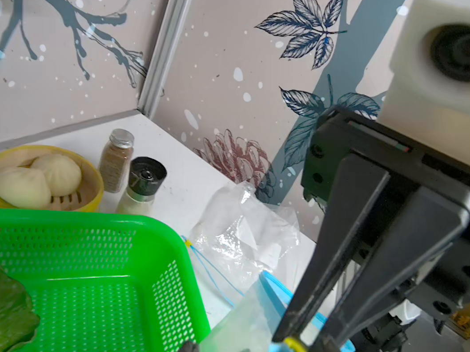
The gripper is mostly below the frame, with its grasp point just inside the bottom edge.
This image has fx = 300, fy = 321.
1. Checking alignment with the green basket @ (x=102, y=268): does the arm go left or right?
left
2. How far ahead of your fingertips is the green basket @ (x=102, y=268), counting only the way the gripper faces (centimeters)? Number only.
29.3
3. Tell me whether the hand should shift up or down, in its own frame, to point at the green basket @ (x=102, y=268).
down
